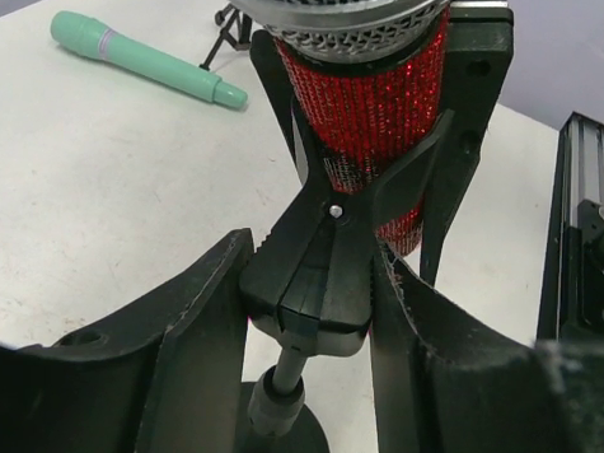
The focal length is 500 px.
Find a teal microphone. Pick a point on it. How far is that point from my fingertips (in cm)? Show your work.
Where the fingertips would meet: pixel (308, 245), depth: about 14.9 cm
Teal microphone: pixel (87, 36), depth: about 56.2 cm
Ahead = object depth - fingertip depth = 56.2 - 14.9 = 41.3 cm
Right of the fingertips: about -26.5 cm
Down from the fingertips: about -18.9 cm
Straight-line distance = sqrt(ahead^2 + right^2 + down^2) = sqrt(41.3^2 + (-26.5)^2 + (-18.9)^2) = 52.6 cm
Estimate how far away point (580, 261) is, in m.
0.545
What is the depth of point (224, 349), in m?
0.104
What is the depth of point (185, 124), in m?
0.552
